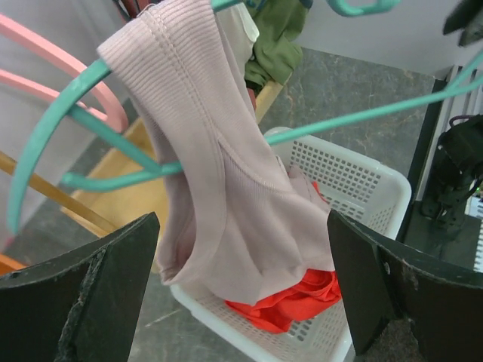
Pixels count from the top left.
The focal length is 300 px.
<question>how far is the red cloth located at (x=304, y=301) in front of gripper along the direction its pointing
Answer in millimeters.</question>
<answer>63 millimetres</answer>
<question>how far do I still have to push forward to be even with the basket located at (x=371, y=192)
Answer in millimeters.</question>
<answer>240 millimetres</answer>
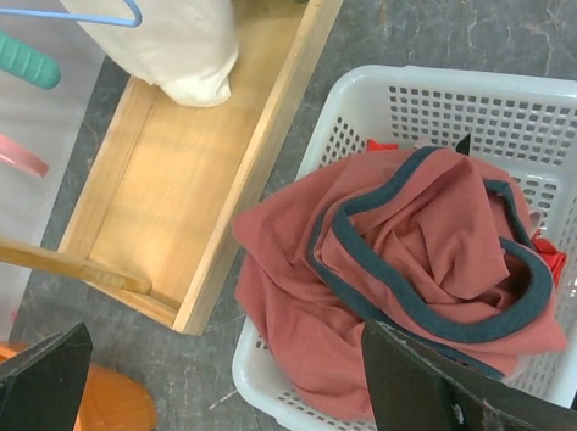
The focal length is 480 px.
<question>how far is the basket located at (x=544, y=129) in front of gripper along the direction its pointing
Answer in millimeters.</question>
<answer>285 millimetres</answer>
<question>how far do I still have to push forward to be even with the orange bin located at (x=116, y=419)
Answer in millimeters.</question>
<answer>130 millimetres</answer>
